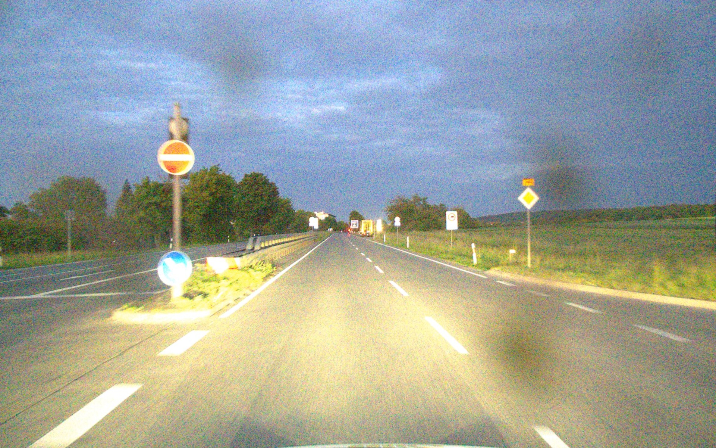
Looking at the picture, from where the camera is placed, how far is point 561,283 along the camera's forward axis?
17.6 meters

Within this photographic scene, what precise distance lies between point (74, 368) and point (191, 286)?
6874 mm

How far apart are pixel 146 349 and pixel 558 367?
4821 mm

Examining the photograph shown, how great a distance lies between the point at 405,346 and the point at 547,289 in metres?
9.12

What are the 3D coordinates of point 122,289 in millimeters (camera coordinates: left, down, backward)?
(6036, 1637, -15057)

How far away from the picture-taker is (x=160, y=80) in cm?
1075

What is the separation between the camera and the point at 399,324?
953cm

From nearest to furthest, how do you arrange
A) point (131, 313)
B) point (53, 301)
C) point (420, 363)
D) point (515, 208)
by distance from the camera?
point (420, 363), point (131, 313), point (53, 301), point (515, 208)

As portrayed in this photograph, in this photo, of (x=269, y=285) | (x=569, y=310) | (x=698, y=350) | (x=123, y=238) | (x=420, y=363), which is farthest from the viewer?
(x=123, y=238)

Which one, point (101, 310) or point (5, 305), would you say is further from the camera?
point (5, 305)

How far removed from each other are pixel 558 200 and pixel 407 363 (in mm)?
16726

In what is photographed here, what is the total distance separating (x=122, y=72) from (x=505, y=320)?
782cm

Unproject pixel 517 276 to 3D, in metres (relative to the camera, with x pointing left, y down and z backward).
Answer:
(-5.20, 1.80, -20.36)

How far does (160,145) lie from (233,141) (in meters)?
1.30

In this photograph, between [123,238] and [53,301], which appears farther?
[123,238]

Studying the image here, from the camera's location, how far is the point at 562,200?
22.0 m

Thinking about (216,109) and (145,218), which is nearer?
(216,109)

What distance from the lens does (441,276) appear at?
1997cm

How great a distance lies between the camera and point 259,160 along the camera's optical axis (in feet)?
37.2

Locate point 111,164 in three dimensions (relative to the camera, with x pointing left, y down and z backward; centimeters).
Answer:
(444, -94, -1059)

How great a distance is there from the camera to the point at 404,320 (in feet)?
32.9

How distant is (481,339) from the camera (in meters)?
8.48

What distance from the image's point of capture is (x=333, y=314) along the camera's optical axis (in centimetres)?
1062
